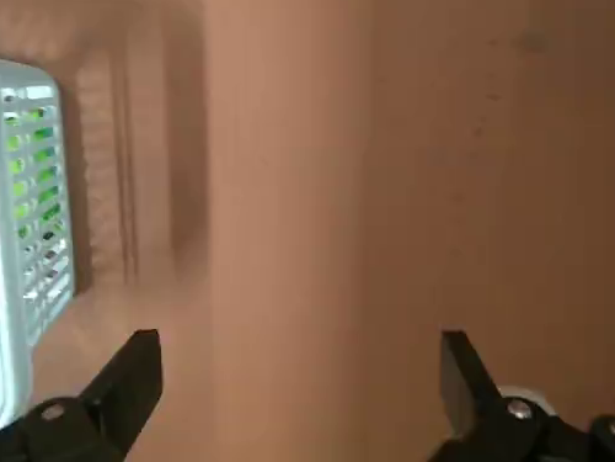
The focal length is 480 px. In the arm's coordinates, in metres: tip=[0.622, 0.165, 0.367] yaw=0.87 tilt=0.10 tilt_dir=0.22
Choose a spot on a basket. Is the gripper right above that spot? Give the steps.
Basket: pixel (1, 194)
Going straight down, the gripper lands at: (297, 161)
Offset right in the image ≈ -0.203 m
Offset up in the image ≈ 0.008 m, ignoring height (the point only appears below the landing spot because of the viewpoint)
Image right, in the arm's axes = (cos(yaw), sin(yaw)) = (cos(0.87), sin(0.87)) = (0.645, 0.764)
Image up, in the arm's axes = (-sin(yaw), cos(yaw)) = (-0.764, 0.645)
Move = offset right * image right + offset up * image up = -0.203 * (0.645, 0.764) + 0.008 * (-0.764, 0.645) = (-0.137, -0.150) m
New position = tip + move = (0.622, 0.165) + (-0.137, -0.150) = (0.485, 0.015) m
Distance to move = sqrt((-0.137)^2 + (-0.150)^2) = 0.203 m
Lined up (within 0.02 m)? 0.203 >= 0.02, so no
